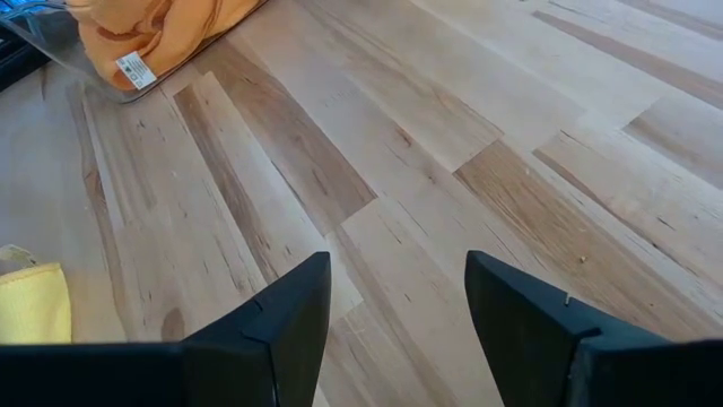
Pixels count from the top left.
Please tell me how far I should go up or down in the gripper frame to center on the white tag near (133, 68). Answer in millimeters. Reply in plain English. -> In the gripper's frame, the vertical correction needed to align with the white tag near (133, 68) is 56 millimeters up.
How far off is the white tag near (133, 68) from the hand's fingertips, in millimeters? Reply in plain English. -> The distance from the fingertips to the white tag near (133, 68) is 361 millimeters.
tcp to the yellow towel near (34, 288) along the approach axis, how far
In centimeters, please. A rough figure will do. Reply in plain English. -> The approach-axis offset between the TCP and the yellow towel near (34, 288) is 10 centimeters.
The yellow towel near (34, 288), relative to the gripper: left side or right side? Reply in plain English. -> Relative to my fingers, the yellow towel near (34, 288) is on my left.
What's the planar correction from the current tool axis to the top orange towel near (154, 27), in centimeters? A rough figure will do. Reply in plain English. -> To center the top orange towel near (154, 27) on the tool axis, the gripper moves 21 centimeters to the left and 9 centimeters up.
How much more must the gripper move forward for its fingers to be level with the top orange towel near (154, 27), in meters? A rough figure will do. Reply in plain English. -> The forward offset of the top orange towel near (154, 27) from the gripper's fingertips along the approach axis is 0.28 meters.
